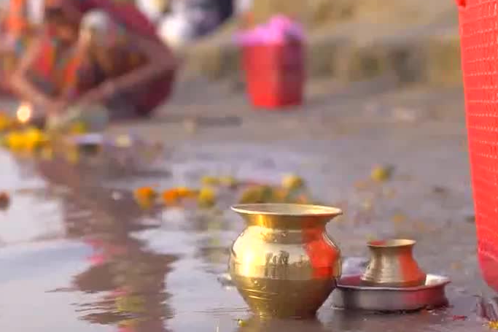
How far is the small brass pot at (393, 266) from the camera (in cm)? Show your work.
Edges: (361, 275), (426, 275)
Physical span: about 15.5 cm
Apparent span = 426 - 361 = 65 px
Focal length: about 1150 px
Depth = focal length * physical span / apparent span = 1150 * 15.5 / 65 = 274.2 cm
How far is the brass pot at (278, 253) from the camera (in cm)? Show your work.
Edges: (284, 203), (284, 317)
Physical span: about 25.5 cm
Apparent span = 317 - 203 = 114 px
Depth = focal length * physical span / apparent span = 1150 * 25.5 / 114 = 257.2 cm
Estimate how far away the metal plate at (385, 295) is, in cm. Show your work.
Edges: (334, 297), (446, 297)
Physical span: about 26.0 cm
Apparent span = 446 - 334 = 112 px
Depth = focal length * physical span / apparent span = 1150 * 26.0 / 112 = 267.0 cm
